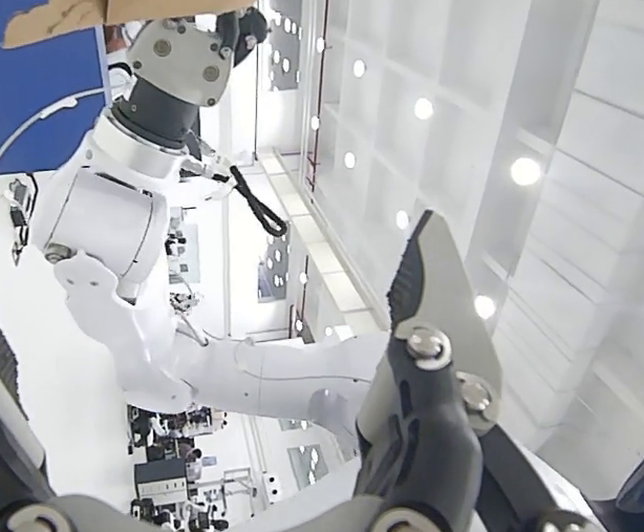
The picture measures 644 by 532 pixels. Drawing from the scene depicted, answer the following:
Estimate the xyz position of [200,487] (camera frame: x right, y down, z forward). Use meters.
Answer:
(-1.440, 2.651, 6.070)

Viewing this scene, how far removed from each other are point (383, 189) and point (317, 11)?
283.0 cm

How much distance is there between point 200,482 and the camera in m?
6.10

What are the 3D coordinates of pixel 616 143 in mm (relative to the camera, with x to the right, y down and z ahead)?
(2263, -961, 4237)

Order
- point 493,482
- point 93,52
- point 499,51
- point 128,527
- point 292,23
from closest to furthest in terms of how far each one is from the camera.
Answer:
point 128,527, point 493,482, point 93,52, point 499,51, point 292,23

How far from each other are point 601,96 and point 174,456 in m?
5.78

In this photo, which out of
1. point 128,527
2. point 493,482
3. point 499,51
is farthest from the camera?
point 499,51

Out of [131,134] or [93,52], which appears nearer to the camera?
[131,134]

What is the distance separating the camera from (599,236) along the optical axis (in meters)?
4.47

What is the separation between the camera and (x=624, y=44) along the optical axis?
404.4 centimetres

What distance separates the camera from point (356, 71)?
6.93 metres

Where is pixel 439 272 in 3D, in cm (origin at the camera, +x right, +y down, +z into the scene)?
(2.4, 0.1, 11.4)

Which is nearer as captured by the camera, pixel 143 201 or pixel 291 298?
pixel 143 201

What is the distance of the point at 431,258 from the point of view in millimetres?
116

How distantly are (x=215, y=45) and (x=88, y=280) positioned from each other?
20.1 cm

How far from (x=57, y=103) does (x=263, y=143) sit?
702.6 centimetres

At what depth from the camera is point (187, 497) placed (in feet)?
19.52

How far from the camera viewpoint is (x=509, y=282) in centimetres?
532.3

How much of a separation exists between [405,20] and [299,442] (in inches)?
213.00

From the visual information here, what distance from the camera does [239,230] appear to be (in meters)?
6.95

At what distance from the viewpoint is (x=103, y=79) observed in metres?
0.97

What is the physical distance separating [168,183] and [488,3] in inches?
212.75

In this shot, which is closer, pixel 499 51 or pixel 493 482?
pixel 493 482
